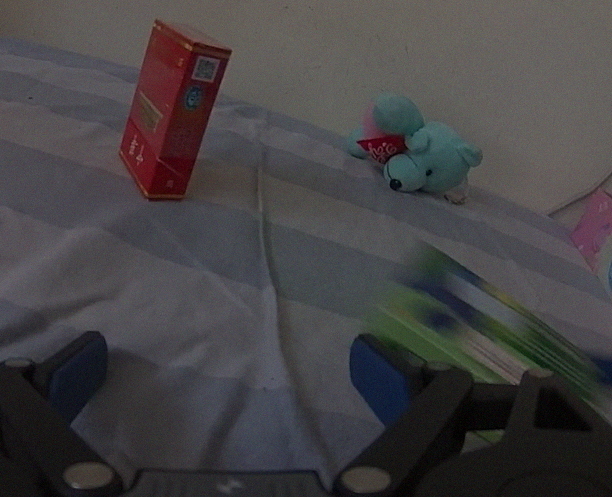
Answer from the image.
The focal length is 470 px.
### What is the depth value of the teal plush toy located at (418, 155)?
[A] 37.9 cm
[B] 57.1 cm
A

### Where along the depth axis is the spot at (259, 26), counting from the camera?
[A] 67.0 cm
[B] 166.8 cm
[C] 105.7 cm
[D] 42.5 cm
D

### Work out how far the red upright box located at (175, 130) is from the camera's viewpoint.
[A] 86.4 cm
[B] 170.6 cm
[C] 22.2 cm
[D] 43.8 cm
C

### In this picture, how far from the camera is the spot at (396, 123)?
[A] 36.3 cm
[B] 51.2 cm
A

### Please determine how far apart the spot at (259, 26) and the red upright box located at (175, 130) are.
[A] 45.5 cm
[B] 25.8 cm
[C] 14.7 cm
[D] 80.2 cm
B

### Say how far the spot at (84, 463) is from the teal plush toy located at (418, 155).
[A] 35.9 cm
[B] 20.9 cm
A

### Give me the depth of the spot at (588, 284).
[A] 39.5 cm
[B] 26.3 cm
A

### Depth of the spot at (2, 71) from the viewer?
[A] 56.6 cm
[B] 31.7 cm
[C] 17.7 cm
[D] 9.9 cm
B

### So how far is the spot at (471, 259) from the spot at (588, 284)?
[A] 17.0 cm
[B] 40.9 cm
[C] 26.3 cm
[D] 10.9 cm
A

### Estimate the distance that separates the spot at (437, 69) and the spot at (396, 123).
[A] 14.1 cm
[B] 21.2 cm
A

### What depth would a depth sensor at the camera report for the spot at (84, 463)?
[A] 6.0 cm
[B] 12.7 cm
A

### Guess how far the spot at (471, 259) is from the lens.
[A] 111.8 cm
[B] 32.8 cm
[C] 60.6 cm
B

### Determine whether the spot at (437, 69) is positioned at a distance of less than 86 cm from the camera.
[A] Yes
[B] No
A

